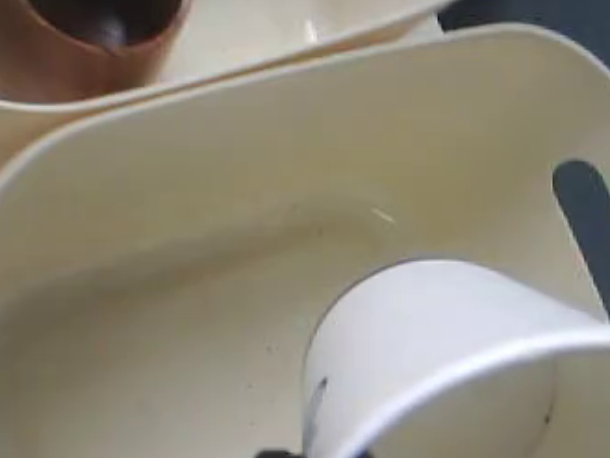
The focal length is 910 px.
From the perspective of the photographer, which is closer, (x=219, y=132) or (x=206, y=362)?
(x=219, y=132)

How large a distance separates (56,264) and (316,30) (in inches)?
6.89

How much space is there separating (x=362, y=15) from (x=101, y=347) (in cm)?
19.1

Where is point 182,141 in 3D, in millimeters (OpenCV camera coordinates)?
(-38, -27, 284)

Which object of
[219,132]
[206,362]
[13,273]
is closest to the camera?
[219,132]

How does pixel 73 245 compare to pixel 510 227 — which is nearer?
pixel 73 245

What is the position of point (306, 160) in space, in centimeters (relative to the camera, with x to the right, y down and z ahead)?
(0.1, -2.7, 36.2)

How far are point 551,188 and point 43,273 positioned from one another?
204 millimetres

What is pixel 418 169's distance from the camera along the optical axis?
40.1cm

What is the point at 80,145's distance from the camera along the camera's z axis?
0.245m

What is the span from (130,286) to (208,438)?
0.070 meters

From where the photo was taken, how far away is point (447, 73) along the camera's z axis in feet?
1.067

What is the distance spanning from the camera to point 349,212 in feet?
1.398

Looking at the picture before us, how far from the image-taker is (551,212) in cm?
37.4

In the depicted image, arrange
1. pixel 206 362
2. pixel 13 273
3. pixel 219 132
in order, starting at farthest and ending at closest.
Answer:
pixel 206 362 → pixel 13 273 → pixel 219 132

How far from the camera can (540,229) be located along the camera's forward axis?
38.1 centimetres

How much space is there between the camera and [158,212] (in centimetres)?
34.7

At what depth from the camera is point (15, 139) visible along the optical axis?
0.246m

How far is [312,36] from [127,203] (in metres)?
0.165

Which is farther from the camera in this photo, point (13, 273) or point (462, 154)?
point (462, 154)

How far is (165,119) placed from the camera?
0.850 feet

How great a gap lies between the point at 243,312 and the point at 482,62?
146 mm

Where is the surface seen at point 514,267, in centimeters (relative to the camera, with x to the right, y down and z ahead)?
(9.2, 1.7, 39.8)
